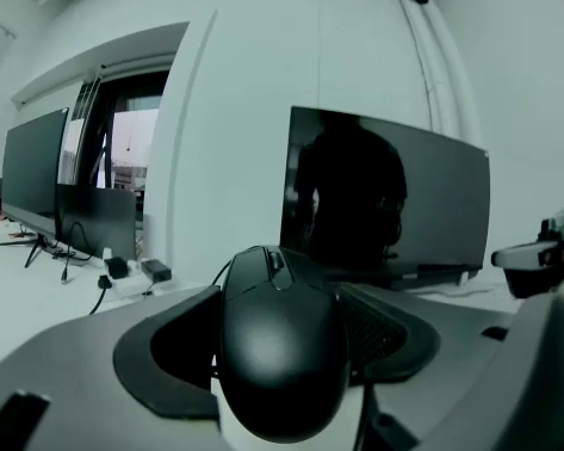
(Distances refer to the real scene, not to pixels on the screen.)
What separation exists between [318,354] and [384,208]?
13.80 inches

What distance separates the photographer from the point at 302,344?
0.08 meters

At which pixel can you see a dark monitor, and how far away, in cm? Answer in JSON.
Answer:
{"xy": [386, 195], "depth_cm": 34.5}

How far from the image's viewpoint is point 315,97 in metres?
0.53

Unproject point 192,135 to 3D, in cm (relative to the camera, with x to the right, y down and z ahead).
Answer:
(-30.2, -29.6, 52.0)

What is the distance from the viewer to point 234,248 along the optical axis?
0.57m

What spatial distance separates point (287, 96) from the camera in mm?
524

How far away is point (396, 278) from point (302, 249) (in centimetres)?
23.3

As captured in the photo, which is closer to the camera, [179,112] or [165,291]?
[165,291]

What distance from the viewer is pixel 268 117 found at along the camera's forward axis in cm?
53.0

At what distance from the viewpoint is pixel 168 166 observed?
0.51 meters

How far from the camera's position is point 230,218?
0.56 metres

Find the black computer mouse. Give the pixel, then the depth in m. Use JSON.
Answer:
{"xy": [282, 362], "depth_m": 0.070}

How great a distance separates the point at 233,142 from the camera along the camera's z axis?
533 millimetres

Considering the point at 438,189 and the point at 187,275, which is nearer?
the point at 438,189

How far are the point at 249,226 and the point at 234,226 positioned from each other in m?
0.05

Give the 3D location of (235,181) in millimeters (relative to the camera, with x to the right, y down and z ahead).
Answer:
(-148, -136, 547)

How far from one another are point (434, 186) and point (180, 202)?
0.72 meters

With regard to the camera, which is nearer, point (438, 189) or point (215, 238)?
point (438, 189)
